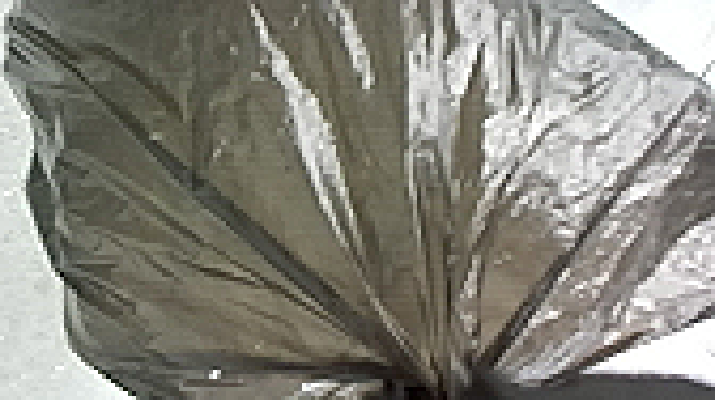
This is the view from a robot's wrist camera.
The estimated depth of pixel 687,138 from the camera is 13 cm.
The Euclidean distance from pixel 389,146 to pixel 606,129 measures 7 cm.
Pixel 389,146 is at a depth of 13 cm.
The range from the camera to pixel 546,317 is 13 cm.
